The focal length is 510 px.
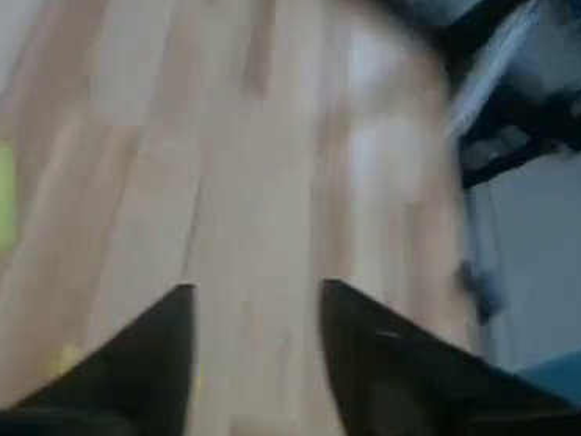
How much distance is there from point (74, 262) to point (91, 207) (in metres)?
0.033

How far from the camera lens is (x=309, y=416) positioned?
1.010 ft

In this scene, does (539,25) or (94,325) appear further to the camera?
(539,25)

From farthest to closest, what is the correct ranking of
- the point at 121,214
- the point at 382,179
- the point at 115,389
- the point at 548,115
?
the point at 548,115 → the point at 382,179 → the point at 121,214 → the point at 115,389

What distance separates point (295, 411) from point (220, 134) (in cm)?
18.4

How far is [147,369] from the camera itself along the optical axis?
6.4 centimetres

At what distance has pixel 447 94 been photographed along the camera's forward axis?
605 millimetres

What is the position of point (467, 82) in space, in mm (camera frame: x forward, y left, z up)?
(586, -191, 149)

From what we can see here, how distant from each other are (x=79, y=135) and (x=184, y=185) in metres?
0.070

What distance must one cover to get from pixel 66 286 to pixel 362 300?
0.187m

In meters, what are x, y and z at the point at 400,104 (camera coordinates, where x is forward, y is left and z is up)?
(0.527, -0.107, 0.114)

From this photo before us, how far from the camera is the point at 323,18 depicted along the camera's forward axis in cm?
49.2

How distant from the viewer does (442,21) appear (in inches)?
24.07

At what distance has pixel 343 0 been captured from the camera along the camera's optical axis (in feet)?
1.749

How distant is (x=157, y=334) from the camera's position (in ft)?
0.246

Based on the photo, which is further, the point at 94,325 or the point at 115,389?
the point at 94,325

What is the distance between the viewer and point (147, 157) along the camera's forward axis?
298 millimetres

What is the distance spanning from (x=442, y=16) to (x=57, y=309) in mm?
553

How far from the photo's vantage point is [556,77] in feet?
2.428

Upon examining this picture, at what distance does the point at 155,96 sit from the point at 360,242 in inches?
7.46

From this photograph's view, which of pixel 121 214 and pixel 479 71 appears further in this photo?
pixel 479 71

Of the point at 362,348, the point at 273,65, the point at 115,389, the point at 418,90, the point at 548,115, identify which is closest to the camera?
the point at 115,389

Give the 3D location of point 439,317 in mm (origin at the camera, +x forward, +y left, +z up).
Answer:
(431, -118, -80)
